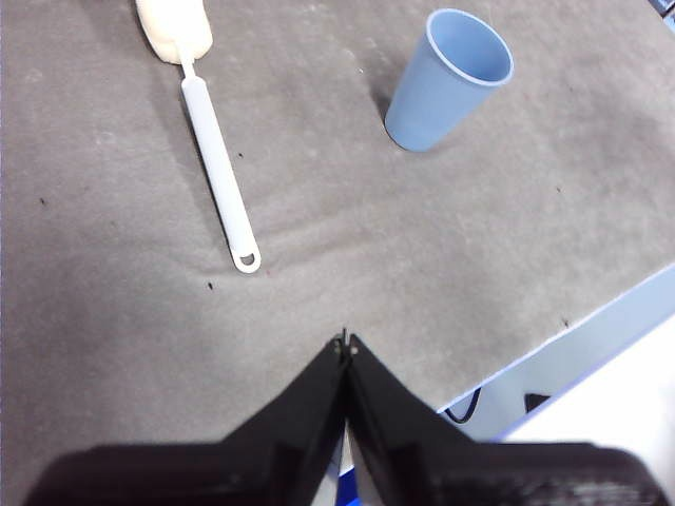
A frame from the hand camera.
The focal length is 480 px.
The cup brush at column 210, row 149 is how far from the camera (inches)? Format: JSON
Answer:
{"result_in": 14.5}
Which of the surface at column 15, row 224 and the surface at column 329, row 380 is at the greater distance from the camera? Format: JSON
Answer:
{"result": "surface at column 15, row 224"}
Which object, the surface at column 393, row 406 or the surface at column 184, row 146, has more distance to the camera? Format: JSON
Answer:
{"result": "surface at column 184, row 146"}
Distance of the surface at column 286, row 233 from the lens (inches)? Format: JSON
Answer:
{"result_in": 15.0}
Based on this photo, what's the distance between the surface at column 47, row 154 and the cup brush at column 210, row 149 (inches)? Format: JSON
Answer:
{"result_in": 4.4}
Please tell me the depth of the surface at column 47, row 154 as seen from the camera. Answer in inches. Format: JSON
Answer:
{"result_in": 13.4}
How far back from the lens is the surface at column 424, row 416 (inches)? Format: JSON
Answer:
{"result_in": 3.4}
